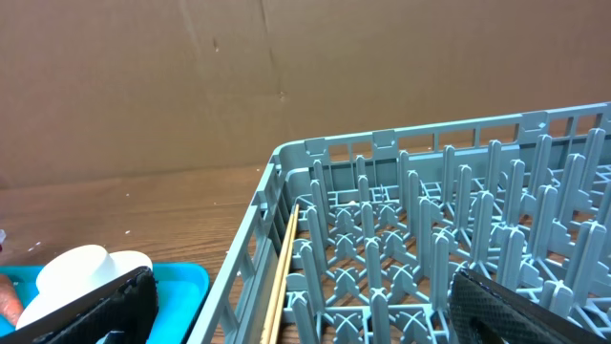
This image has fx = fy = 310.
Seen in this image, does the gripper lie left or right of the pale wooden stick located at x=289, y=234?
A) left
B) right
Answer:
B
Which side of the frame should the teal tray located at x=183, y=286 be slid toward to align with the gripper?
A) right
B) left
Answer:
A
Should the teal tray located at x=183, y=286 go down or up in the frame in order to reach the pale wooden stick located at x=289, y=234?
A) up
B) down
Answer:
A
